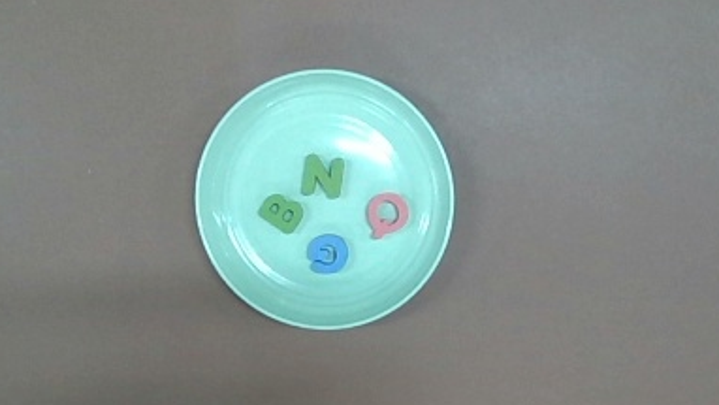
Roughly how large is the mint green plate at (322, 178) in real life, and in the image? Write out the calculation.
Actual size ~ 19.7 cm
Opposite edges: (324, 70), (324, 328)
Size in the image = 328 - 70 = 258 px
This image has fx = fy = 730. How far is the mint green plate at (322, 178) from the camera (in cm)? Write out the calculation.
Distance = focal length * actual size / size in the image = 730 * 19.7 / 258 = 55.7 cm
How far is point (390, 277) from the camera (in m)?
0.583
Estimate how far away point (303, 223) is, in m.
0.581
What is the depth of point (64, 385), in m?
0.605
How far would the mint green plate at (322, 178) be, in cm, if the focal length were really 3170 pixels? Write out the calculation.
Distance = focal length * actual size / size in the image = 3170 * 19.7 / 258 = 242.1 cm
